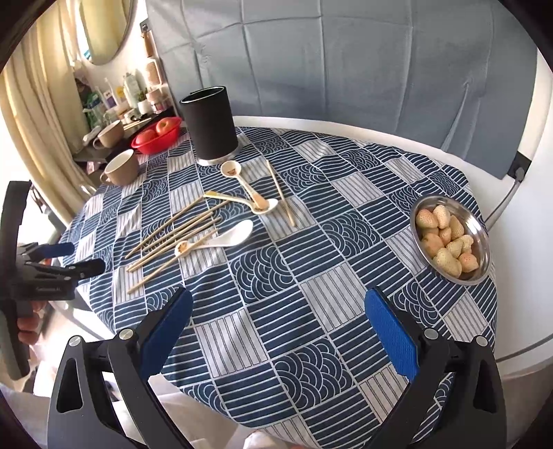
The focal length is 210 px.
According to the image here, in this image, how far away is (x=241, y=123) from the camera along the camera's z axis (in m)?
0.60

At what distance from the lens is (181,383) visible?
193 millimetres

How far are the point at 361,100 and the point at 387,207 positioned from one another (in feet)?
1.01

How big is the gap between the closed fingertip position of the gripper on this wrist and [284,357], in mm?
138

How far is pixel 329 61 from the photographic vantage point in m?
0.39

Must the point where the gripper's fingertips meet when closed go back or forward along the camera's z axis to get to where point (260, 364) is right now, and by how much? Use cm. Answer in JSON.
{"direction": "forward", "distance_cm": 8.0}

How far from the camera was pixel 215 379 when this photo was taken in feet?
0.65

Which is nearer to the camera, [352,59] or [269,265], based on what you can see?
[269,265]

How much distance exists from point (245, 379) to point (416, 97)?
640 millimetres

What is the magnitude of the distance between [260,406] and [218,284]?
6.75 inches

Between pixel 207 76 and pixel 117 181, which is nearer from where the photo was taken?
pixel 117 181

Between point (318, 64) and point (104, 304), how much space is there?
0.69 m

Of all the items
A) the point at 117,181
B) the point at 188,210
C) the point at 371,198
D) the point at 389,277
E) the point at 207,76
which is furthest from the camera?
the point at 207,76

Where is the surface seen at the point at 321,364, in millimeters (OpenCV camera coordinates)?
(52, 154, 203)

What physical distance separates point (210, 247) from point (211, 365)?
0.17m

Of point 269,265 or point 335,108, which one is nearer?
point 269,265

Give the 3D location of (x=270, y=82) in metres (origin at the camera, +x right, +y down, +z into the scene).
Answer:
(-0.013, -0.410, 0.490)

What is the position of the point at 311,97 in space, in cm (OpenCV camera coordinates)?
(9.7, -35.4, 48.9)

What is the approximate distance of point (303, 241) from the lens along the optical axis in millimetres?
310

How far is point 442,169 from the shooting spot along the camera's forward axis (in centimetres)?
38.2

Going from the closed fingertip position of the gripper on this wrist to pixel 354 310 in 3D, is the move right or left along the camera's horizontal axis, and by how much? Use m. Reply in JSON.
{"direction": "right", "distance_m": 0.097}

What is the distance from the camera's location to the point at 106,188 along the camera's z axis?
48.2 cm

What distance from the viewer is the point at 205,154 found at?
1.471 ft

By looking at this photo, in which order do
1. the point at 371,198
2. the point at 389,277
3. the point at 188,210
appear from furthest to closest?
the point at 188,210 > the point at 371,198 > the point at 389,277

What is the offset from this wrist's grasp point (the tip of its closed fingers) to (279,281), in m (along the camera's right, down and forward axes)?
(0.004, 0.032, 0.146)

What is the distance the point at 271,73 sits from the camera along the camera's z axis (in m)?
0.47

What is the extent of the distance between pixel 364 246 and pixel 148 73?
91.2 cm
